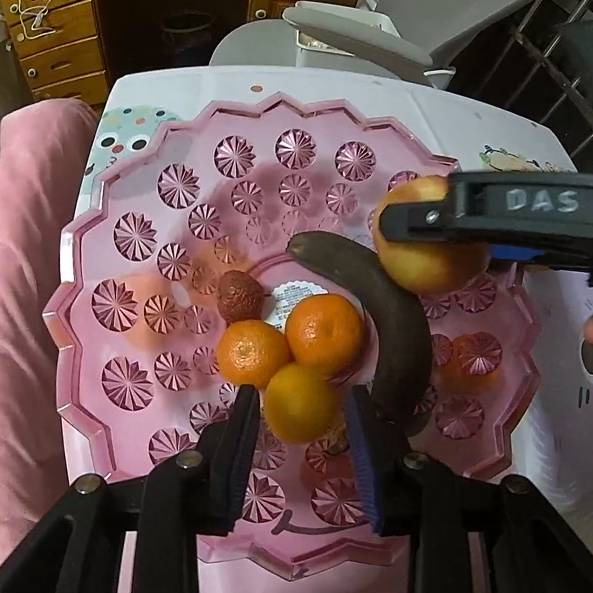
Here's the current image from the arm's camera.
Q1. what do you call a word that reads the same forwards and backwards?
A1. A palindrome

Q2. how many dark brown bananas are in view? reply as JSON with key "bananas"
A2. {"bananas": 1}

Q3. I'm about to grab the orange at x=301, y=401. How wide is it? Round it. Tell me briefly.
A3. Probably around 4cm.

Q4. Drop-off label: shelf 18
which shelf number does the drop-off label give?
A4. Shelf 18

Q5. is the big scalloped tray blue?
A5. No, it's pink.

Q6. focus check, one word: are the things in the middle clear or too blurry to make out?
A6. Clear

